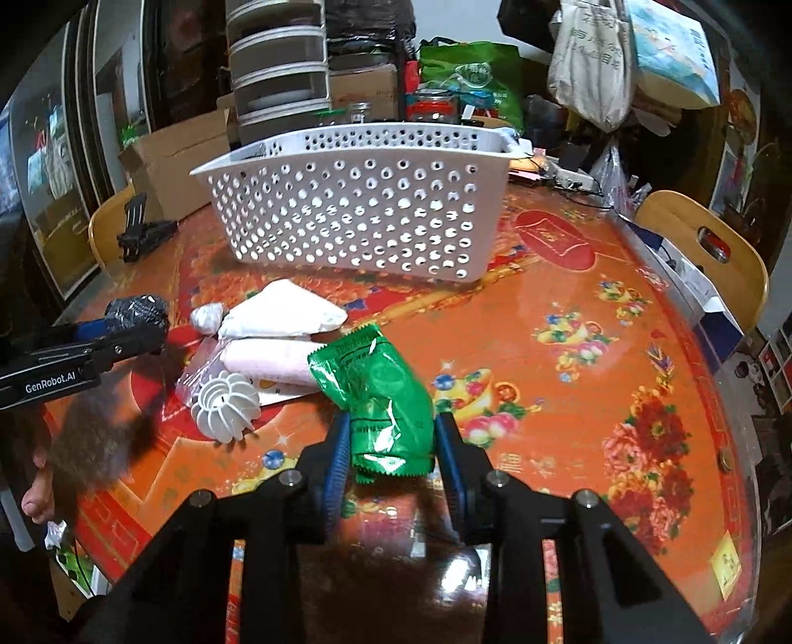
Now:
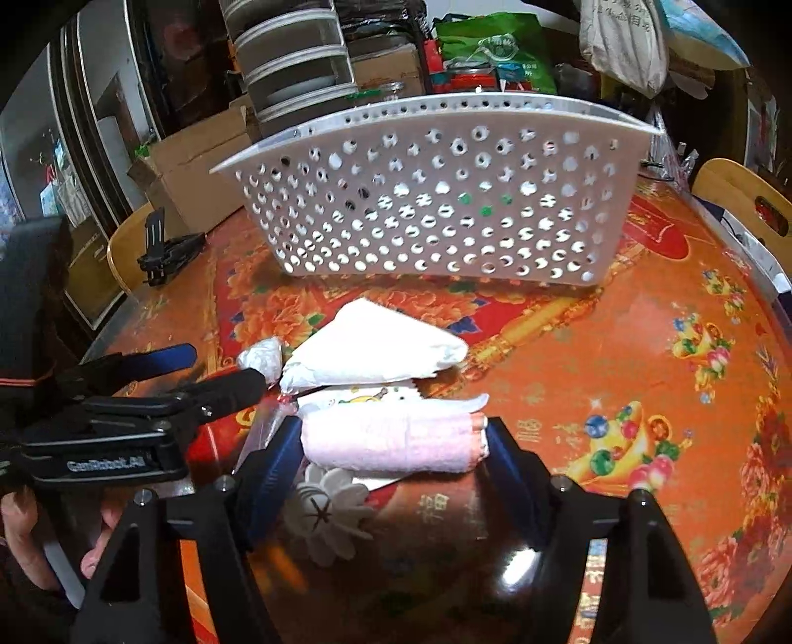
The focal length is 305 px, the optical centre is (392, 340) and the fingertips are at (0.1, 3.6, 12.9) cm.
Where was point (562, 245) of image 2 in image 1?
[435, 248]
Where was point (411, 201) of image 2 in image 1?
[324, 210]
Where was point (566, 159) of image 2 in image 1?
[433, 181]
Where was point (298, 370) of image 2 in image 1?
[231, 323]
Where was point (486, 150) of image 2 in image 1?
[374, 176]
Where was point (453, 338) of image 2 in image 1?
[341, 310]
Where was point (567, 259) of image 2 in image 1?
[441, 259]
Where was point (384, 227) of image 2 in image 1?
[305, 228]
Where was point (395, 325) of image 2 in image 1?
[300, 297]
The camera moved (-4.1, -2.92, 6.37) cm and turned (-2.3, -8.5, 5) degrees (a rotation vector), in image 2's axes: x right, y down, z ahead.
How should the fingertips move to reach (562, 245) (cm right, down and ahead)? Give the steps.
Same point in image 1: (435, 248)
Lens distortion: too large to triangulate
Depth by eye ≈ 15.6 cm
Right of the camera ≈ 10.2 cm
Down from the camera ≈ -5.7 cm
From the fingertips = (right, down, depth) - fingertips = (10.2, -5.7, 15.6) - (0.1, 3.6, 12.9) = (10.1, -9.3, 2.7) cm
Is that point where the fingertips would close? no
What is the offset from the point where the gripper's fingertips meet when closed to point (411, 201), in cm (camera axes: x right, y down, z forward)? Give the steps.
Same point in image 1: (324, 210)
Lens distortion: too large to triangulate
Depth by eye ≈ 16.1 cm
Right of the camera ≈ 1.1 cm
Down from the camera ≈ -7.9 cm
From the fingertips = (right, down, depth) - fingertips = (1.1, -7.9, 16.1) - (0.1, 3.6, 12.9) = (1.0, -11.5, 3.2) cm
Is that point where the fingertips would close? no
